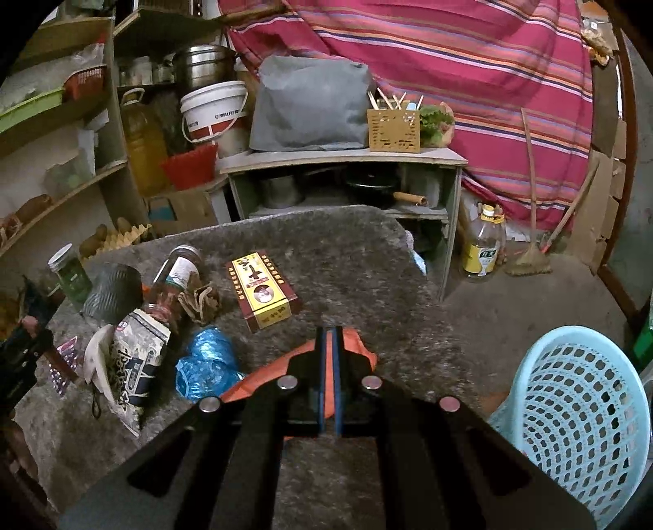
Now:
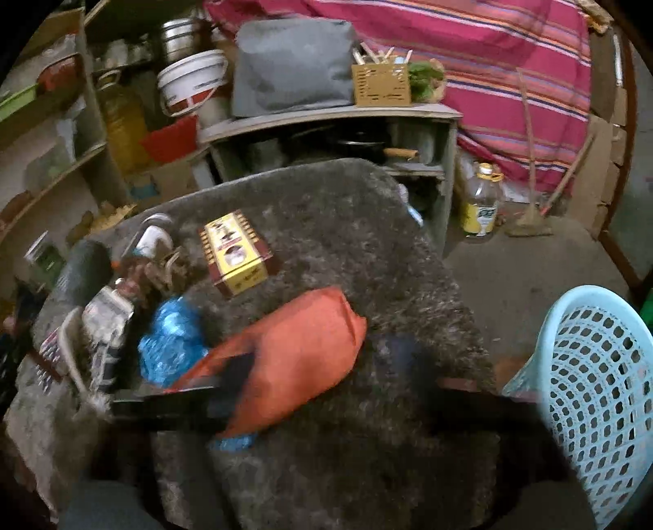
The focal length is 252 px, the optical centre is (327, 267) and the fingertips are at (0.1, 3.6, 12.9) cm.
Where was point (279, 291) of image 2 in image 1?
[302, 328]
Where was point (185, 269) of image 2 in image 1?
[217, 302]
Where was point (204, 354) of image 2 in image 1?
[240, 378]
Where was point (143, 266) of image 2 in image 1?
[176, 295]
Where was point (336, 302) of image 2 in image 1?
[351, 341]
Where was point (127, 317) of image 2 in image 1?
[164, 341]
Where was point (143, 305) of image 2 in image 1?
[175, 330]
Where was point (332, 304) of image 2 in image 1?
[350, 342]
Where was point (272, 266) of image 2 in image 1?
[295, 306]
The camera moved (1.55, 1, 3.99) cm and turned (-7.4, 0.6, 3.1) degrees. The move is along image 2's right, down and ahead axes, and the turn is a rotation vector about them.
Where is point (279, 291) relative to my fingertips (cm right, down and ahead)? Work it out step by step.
Match in image 1: (302, 328)
Lens distortion: small
Corrected for the turn = (302, 328) rotated by (7.4, -0.6, -3.1) degrees = (302, 296)
Disparity in x = 302 - 279 = 23 px
Pixels from centre = 302 - 327 = -25 px
Depth = (focal length * move right - pixels from centre * move ahead) / disparity = (252 * 1.55 - (-25) * 3.99) / 23 = (390.6 - (-99.75)) / 23 = 490.35 / 23 = 21.3 cm
Right of the camera ≈ -4.2 cm
Down from the camera ≈ 2.1 cm
From the fingertips = (right, down, depth) - fingertips = (-4.2, 2.1, 21.3) - (0.1, 3.6, 12.9) = (-4.3, -1.5, 8.4) cm
Between the fingers? no
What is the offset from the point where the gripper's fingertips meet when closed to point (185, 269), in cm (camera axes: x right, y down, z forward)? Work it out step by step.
Match in image 1: (217, 302)
Lens distortion: too large to triangulate
Depth ≈ 22.0 cm
Right of the camera ≈ -14.0 cm
Down from the camera ≈ 0.2 cm
From the fingertips = (right, down, depth) - fingertips = (-14.0, 0.2, 22.0) - (0.1, 3.6, 12.9) = (-14.1, -3.4, 9.1) cm
Between the fingers? no
